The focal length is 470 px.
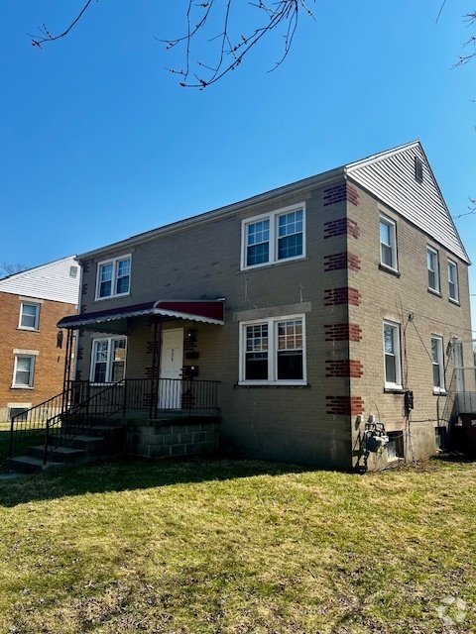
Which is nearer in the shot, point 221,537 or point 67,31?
point 67,31

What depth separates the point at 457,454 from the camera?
43.2ft

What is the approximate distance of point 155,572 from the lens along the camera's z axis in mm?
4625

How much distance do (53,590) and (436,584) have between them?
354 centimetres

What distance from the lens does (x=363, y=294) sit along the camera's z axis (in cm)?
1066

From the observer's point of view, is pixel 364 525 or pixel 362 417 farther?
pixel 362 417

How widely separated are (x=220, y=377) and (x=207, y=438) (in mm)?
1535

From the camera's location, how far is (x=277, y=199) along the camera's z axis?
1177cm

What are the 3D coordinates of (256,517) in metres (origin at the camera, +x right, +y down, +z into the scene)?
(0.25, 2.75, 6.46)

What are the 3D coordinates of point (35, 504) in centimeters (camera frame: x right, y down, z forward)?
(-301, 279, 700)

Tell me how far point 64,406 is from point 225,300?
17.2ft

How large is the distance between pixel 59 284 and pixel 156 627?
2399 centimetres

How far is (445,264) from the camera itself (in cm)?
1533

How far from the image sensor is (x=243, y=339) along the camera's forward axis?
39.1ft

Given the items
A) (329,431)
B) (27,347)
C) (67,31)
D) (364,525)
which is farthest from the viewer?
(27,347)

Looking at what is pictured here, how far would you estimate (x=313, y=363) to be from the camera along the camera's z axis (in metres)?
10.4

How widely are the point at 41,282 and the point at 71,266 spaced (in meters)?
2.22

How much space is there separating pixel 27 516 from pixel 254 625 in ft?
13.4

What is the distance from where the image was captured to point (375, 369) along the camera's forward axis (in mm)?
10695

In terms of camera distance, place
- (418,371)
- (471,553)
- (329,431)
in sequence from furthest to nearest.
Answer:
(418,371), (329,431), (471,553)

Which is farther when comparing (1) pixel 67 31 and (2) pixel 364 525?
(2) pixel 364 525

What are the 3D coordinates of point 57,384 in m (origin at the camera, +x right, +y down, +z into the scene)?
(-9.36, 3.51, 24.39)

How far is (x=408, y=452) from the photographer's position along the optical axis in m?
11.6
